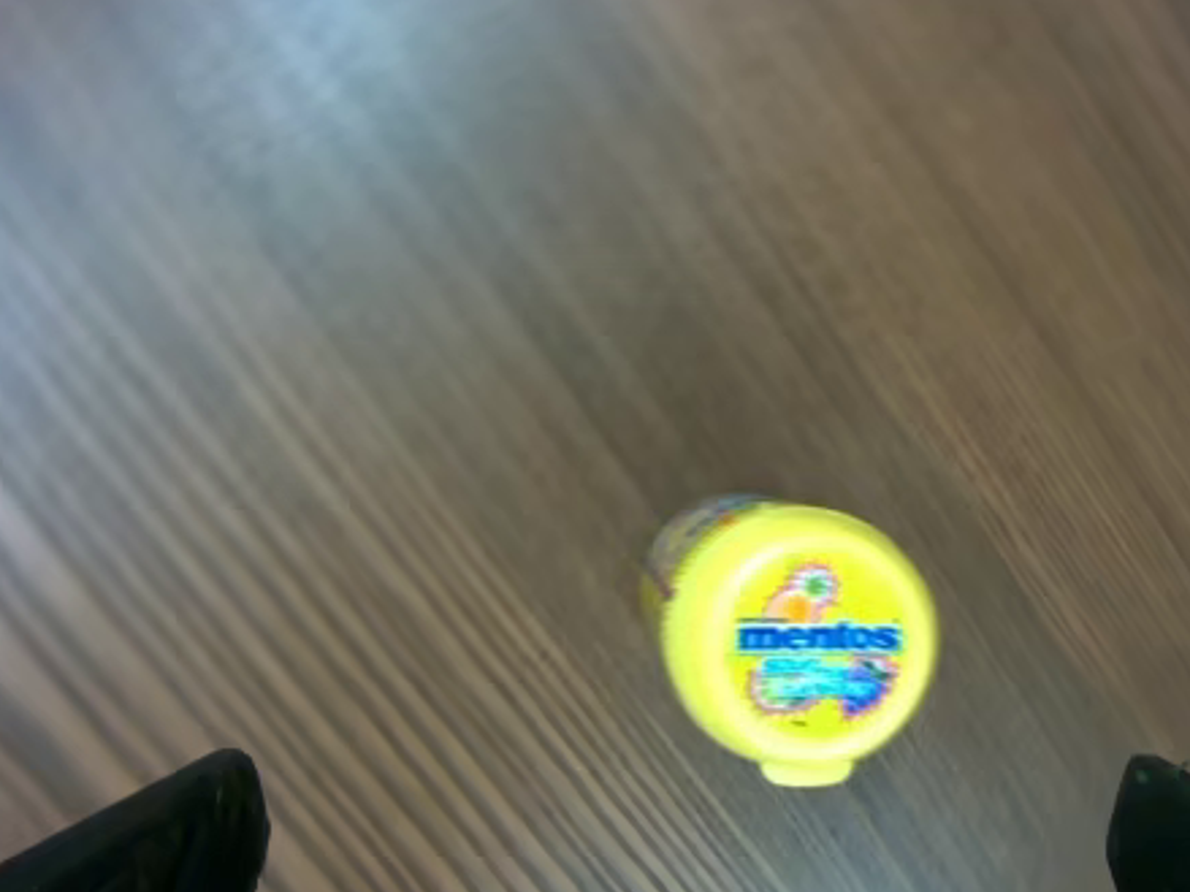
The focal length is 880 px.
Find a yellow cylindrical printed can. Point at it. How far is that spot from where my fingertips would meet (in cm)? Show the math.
Where the fingertips would meet: at (686, 797), depth ~ 9.5 cm
Yellow cylindrical printed can: at (784, 595), depth ~ 17.8 cm
Ahead = object depth - fingertip depth = 17.8 - 9.5 = 8.3 cm
Right of the fingertips ~ 2.0 cm
Down from the fingertips ~ -1.0 cm
Total distance = sqrt(ahead**2 + right**2 + down**2) = sqrt(8.3**2 + 2.0**2 + (-1.0)**2) = 8.6 cm
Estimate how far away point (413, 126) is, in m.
0.257
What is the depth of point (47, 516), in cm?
24.4
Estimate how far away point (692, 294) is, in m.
0.269
